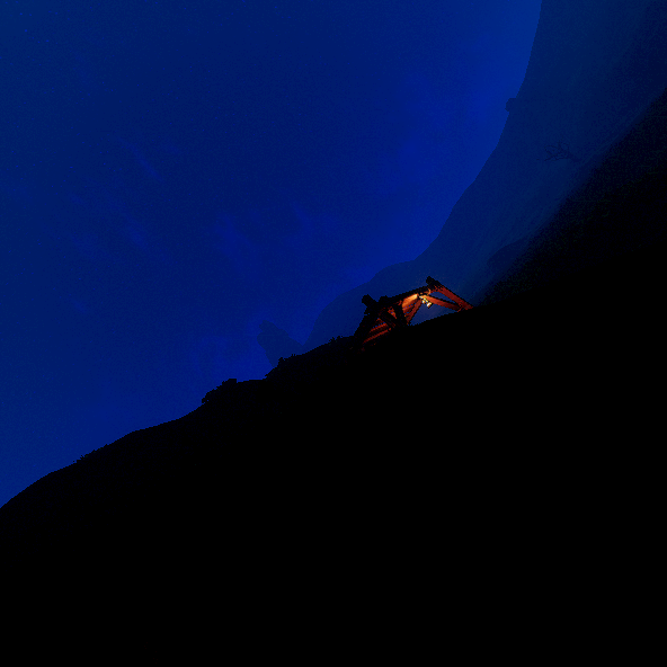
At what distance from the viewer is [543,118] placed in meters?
68.6

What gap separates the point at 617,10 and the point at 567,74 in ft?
35.9

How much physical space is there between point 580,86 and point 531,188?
19856mm

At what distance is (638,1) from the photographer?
47.0 metres

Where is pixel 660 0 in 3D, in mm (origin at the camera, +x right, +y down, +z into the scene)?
(38282, -38950, 40218)

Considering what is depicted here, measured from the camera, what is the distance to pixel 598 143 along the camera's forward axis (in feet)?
164

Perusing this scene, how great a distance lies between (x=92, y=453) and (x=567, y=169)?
7093 cm

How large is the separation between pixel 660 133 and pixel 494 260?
34.9m

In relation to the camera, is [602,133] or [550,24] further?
[550,24]

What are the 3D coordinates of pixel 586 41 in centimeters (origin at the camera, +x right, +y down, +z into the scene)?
(4208, -4863, 5766)

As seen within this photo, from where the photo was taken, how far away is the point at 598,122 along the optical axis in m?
49.5

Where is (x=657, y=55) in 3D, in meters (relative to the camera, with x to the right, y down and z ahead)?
(36.20, -31.06, 38.52)

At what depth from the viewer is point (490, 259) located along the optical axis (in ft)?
185

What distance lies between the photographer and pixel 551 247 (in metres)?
19.6

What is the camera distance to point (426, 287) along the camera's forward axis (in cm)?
1290

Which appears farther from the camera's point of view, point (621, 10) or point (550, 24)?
point (550, 24)

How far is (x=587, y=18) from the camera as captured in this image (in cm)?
5905

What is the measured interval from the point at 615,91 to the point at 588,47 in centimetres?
1851

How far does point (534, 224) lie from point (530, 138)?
3032cm

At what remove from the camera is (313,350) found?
17.6 meters
